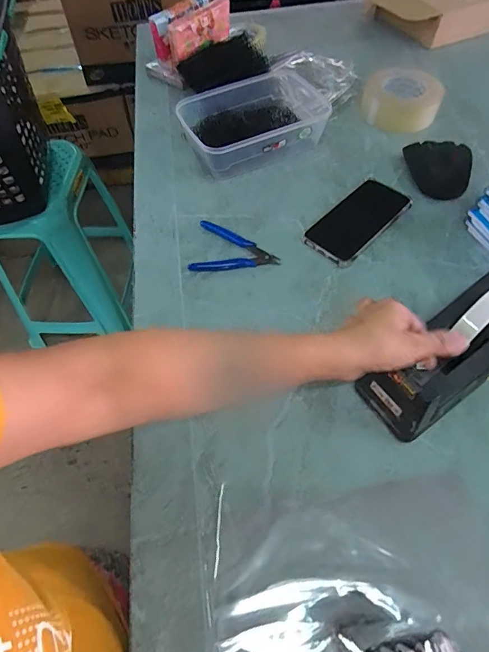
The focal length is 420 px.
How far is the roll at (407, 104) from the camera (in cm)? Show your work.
Edges: (361, 99), (443, 99)
Real span parallel to the image plane: about 15.1 cm
Span in pixels = 443 - 361 = 82 px
Distance from the camera = focal length * real span / span in pixels = 420 * 15.1 / 82 = 77.3 cm
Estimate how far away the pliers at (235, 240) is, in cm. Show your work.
Edges: (187, 268), (280, 261)
Real span parallel to the image plane: about 13.1 cm
Span in pixels = sqrt((280 - 187)^2 + (268 - 261)^2) = 93 px
Distance from the camera = focal length * real span / span in pixels = 420 * 13.1 / 93 = 59.2 cm
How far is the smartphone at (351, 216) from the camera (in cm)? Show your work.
Edges: (321, 253), (392, 187)
Real span parallel to the image plane: about 14.1 cm
Span in pixels = sqrt((392 - 321)^2 + (253 - 187)^2) = 97 px
Distance from the camera = focal length * real span / span in pixels = 420 * 14.1 / 97 = 61.1 cm
